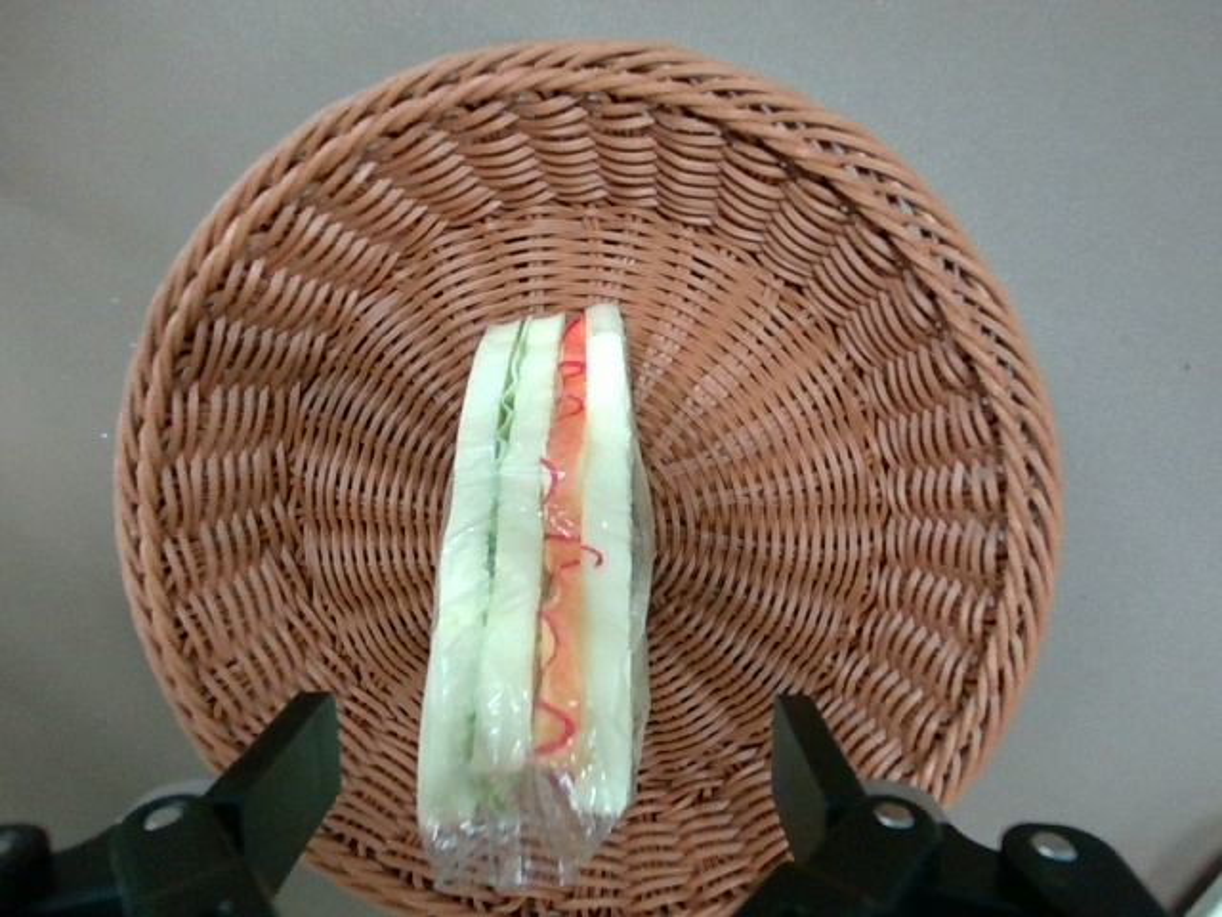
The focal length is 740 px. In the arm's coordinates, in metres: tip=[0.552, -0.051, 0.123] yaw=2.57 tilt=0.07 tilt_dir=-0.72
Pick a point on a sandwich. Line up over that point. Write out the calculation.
Sandwich: at (535, 610)
Going straight down, the gripper lands at: (565, 691)
Gap right in the image: about -0.009 m
Gap up in the image: about 0.016 m
Image right, in the arm's axes = (cos(yaw), sin(yaw)) = (cos(2.57), sin(2.57)) = (-0.841, 0.541)
Image up, in the arm's axes = (-sin(yaw), cos(yaw)) = (-0.541, -0.841)
Move = gap right * image right + gap up * image up = -0.009 * (-0.841, 0.541) + 0.016 * (-0.541, -0.841) = (-0.001, -0.018) m
New position = tip + move = (0.552, -0.051) + (-0.001, -0.018) = (0.551, -0.069) m
Distance to move = sqrt((-0.001)^2 + (-0.018)^2) = 0.018 m
Lined up to begin with (within 0.02 m)? 0.018 < 0.02, so yes
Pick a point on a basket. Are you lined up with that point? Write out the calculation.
Basket: at (841, 421)
Going straight down, the gripper lands at: (565, 691)
Gap right in the image: about 0.084 m
Gap up in the image: about 0.053 m
Image right, in the arm's axes = (cos(yaw), sin(yaw)) = (cos(2.57), sin(2.57)) = (-0.841, 0.541)
Image up, in the arm's axes = (-sin(yaw), cos(yaw)) = (-0.541, -0.841)
Move = gap right * image right + gap up * image up = 0.084 * (-0.841, 0.541) + 0.053 * (-0.541, -0.841) = (-0.099, 0.001) m
New position = tip + move = (0.552, -0.051) + (-0.099, 0.001) = (0.453, -0.050) m
Distance to move = sqrt((-0.099)^2 + 0.001^2) = 0.099 m
Lined up (within 0.02 m)? 0.099 >= 0.02, so no
